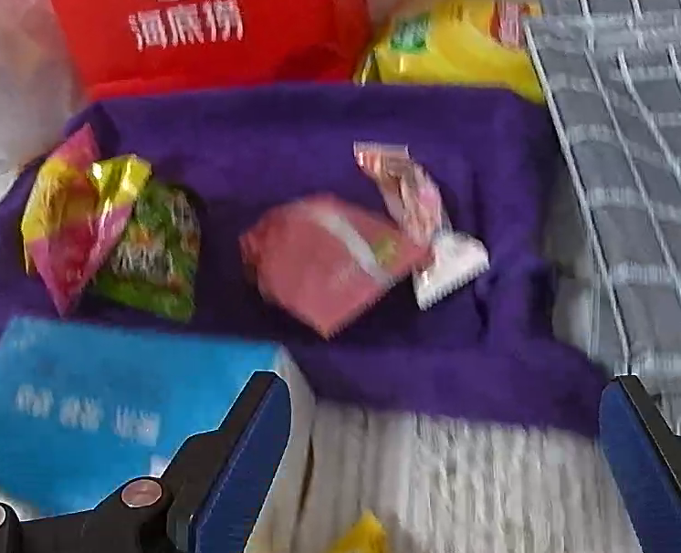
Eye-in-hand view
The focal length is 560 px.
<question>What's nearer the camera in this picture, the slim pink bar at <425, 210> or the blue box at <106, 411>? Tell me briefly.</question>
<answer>The blue box is closest.</answer>
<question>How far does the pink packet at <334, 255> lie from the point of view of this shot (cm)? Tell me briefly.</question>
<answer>It's 25.4 centimeters away.</answer>
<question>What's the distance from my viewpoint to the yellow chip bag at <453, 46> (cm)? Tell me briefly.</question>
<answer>Its depth is about 36.1 centimeters.</answer>
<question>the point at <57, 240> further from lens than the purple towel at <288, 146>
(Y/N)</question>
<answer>N</answer>
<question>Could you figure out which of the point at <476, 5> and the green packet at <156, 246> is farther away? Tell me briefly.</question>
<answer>the point at <476, 5></answer>
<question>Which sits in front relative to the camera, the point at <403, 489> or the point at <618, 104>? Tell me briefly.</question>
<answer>The point at <403, 489> is nearer.</answer>
